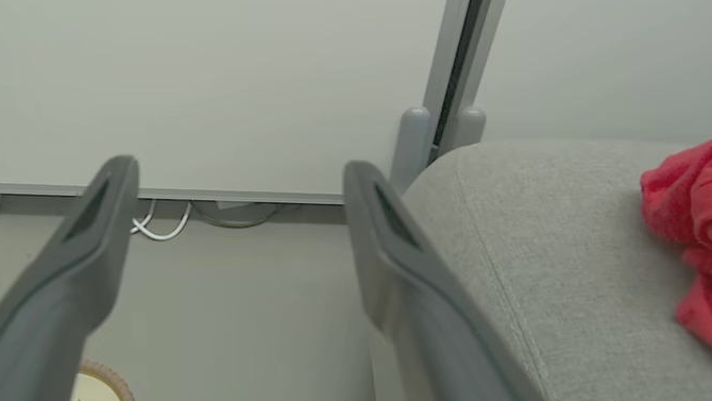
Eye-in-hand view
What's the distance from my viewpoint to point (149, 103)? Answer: 68.1 centimeters
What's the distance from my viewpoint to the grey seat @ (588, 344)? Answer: 31.8 centimeters
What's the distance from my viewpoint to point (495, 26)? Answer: 69.3 centimeters
